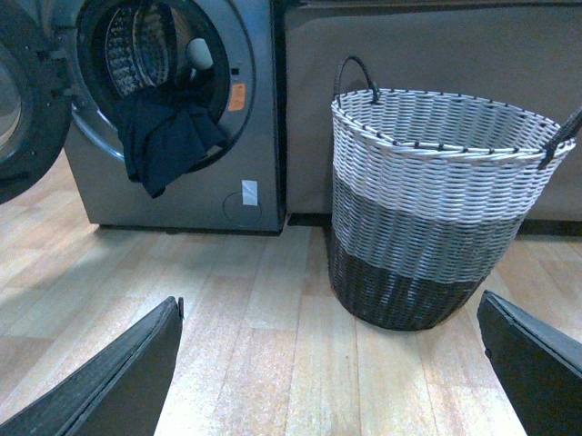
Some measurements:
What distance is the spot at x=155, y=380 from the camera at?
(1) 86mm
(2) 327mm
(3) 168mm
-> 1
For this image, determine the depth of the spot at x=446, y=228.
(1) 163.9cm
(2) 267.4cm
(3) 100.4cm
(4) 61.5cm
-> 4
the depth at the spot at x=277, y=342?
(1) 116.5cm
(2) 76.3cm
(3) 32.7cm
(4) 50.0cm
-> 2
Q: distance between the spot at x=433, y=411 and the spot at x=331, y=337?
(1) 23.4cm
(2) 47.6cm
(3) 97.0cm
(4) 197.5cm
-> 1
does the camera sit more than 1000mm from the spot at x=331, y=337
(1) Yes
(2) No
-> 2
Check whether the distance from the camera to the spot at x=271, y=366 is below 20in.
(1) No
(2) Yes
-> 1
